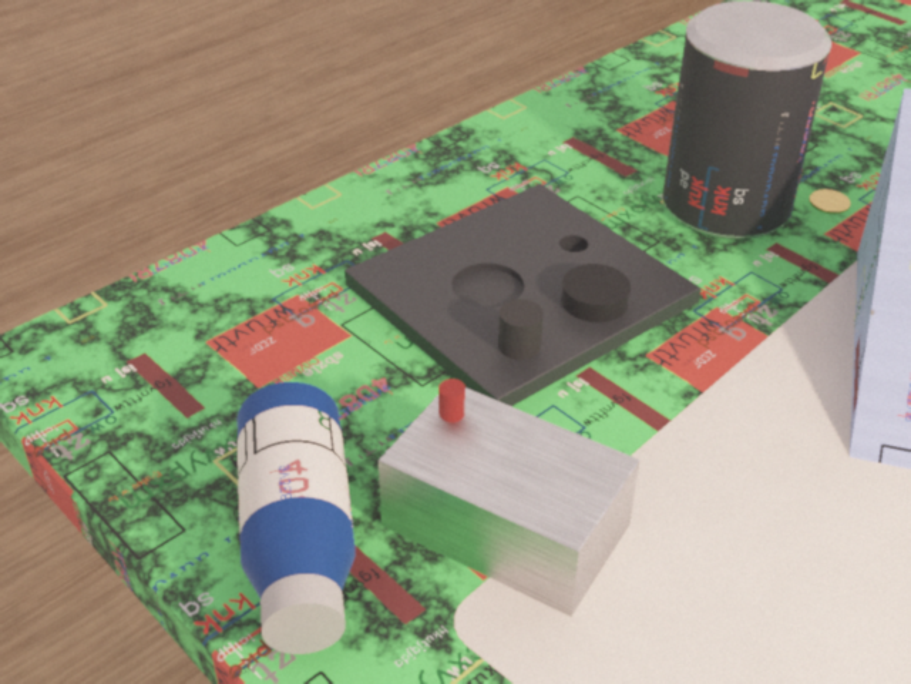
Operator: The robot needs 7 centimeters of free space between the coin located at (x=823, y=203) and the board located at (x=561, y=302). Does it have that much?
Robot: Yep.
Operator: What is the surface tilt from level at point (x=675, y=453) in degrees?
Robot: 0
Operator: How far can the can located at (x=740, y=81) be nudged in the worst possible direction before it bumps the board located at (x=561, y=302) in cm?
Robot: 4
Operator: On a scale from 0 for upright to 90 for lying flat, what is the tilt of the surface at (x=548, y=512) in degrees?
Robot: 90
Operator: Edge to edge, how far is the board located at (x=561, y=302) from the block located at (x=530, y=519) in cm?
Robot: 3
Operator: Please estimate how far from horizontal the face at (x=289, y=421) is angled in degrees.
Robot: 3
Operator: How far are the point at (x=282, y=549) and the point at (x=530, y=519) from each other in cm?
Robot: 9
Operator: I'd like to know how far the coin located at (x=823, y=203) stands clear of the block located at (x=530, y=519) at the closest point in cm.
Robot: 27
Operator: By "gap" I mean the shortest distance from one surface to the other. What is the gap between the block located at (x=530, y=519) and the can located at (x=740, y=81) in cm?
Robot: 21
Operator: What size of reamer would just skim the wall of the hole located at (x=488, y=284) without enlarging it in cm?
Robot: 4
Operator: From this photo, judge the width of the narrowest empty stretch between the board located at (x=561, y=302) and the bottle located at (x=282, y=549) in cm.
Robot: 7
